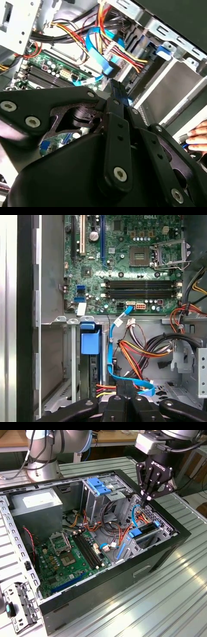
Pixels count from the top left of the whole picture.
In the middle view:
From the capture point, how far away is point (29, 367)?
205mm

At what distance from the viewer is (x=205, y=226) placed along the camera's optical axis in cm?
26.1

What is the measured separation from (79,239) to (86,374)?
0.900 feet

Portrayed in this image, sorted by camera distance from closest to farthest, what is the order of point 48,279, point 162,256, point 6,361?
point 48,279, point 162,256, point 6,361

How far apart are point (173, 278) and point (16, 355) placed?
30.8 cm

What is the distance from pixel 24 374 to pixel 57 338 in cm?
13.5

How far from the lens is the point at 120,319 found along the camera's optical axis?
0.997 feet

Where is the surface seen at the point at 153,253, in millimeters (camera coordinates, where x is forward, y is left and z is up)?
(347, -104, 134)

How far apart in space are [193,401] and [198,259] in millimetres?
244

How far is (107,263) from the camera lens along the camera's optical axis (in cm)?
35.0

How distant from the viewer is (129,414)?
0.113 metres

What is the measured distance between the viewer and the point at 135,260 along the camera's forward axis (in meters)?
0.349

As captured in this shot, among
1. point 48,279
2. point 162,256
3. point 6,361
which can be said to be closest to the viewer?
point 48,279

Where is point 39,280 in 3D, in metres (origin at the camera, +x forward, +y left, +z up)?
(0.213, 0.077, 0.046)

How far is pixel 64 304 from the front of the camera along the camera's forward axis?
0.359 metres

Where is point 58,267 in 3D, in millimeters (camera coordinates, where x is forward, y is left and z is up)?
(341, 88, 99)

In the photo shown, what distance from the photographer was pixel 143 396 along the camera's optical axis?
115 millimetres

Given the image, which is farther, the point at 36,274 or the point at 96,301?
the point at 96,301

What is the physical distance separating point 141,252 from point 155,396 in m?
0.281

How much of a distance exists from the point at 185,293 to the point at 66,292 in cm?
24.3

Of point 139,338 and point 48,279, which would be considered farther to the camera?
point 139,338

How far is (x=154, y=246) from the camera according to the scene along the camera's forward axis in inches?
13.52

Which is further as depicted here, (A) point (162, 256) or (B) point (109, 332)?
(A) point (162, 256)
